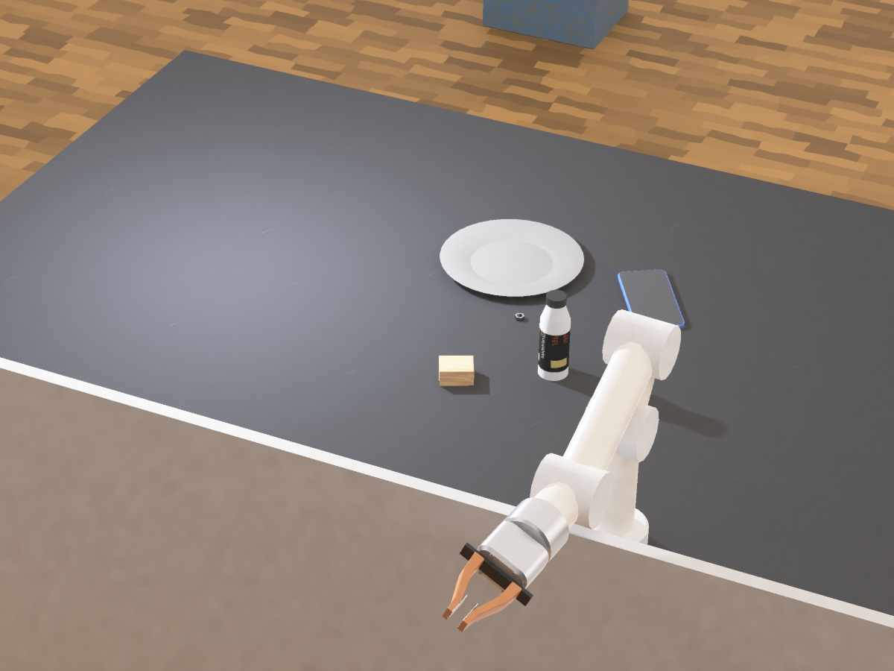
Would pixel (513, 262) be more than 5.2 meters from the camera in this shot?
No
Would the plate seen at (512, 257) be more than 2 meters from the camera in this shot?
Yes
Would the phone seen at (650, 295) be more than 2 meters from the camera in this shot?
Yes
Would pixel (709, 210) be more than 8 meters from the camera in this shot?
No
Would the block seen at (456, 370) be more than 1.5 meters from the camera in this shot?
Yes
